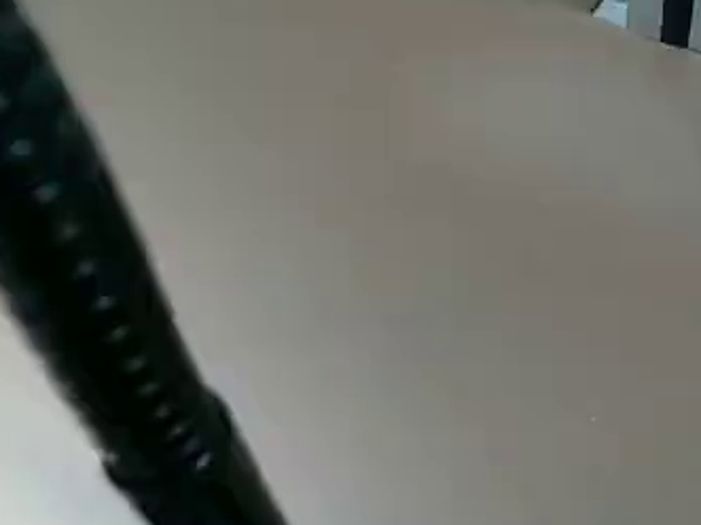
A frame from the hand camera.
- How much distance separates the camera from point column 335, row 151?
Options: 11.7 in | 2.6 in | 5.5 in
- 11.7 in
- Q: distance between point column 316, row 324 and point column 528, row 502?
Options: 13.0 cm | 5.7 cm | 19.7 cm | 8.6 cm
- 8.6 cm
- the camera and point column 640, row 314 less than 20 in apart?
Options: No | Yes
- Yes
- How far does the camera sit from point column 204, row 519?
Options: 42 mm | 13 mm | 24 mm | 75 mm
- 75 mm
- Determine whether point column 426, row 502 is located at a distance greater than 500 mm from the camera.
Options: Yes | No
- No
